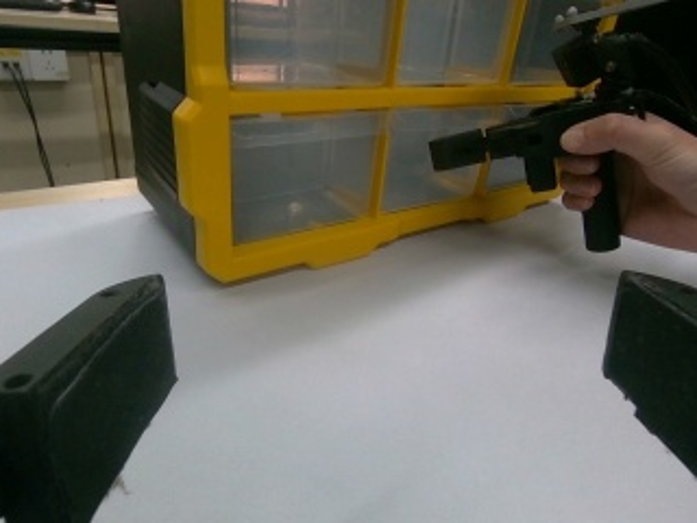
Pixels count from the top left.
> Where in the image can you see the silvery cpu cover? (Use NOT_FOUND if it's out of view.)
NOT_FOUND
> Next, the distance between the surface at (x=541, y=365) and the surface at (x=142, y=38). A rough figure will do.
0.31 m
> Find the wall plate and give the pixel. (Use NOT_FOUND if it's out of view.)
(x=33, y=62)
